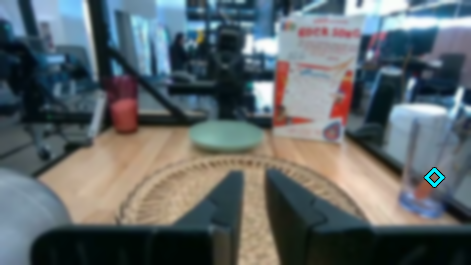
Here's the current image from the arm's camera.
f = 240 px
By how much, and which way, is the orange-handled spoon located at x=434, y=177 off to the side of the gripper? 28.5 centimeters right
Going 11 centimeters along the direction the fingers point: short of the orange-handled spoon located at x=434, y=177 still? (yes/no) Yes
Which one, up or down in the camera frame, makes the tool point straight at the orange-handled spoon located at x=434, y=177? Down
